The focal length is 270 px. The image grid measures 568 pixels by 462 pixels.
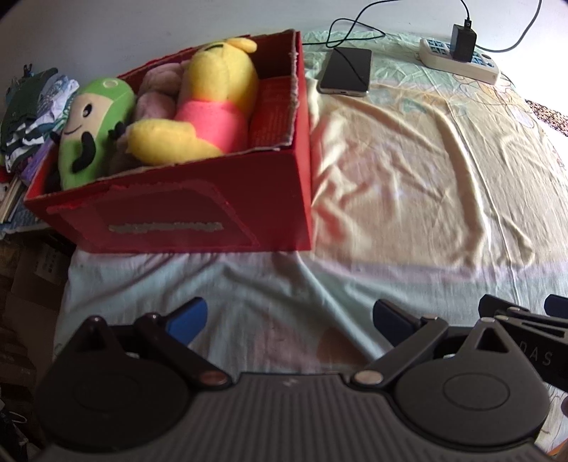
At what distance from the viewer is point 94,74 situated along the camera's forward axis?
51.9cm

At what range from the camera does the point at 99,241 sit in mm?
237

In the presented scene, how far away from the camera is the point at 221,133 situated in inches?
6.17

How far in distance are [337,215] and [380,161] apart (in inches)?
3.46

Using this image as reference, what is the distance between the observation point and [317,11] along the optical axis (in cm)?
43.2

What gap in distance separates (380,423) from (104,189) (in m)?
0.201

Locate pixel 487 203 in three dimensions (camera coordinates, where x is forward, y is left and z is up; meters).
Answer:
(0.242, -0.222, 0.039)

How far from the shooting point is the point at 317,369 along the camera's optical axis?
0.648 ft

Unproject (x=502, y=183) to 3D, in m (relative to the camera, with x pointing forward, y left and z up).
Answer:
(0.250, -0.262, 0.067)

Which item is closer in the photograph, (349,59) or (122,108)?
(122,108)

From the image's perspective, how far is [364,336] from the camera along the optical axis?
0.666 feet

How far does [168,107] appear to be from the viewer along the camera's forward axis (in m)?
0.184

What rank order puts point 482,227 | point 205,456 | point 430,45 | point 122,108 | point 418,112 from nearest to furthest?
point 205,456, point 122,108, point 482,227, point 418,112, point 430,45

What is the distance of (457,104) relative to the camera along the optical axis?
31.6cm

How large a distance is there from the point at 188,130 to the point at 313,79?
0.297m

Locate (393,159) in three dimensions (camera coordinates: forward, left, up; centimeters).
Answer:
(28.2, -11.6, 9.0)

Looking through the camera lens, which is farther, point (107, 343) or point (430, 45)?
point (430, 45)

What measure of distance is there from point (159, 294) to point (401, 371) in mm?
246

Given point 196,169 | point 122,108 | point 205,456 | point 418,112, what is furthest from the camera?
point 418,112

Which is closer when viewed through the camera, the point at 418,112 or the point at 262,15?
the point at 418,112

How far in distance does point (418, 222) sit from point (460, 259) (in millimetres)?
57

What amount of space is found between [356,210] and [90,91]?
288 millimetres

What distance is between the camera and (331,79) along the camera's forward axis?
0.353 metres
